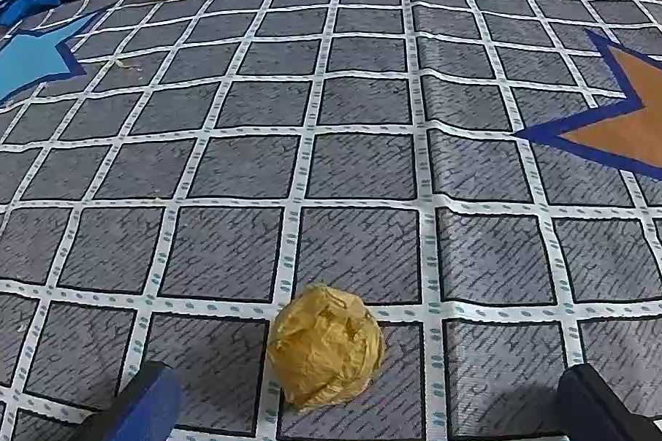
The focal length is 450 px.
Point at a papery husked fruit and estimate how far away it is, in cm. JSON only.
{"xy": [325, 345], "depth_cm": 9.7}
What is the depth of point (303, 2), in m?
0.25
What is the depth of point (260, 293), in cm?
13.0
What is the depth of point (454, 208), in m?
0.15
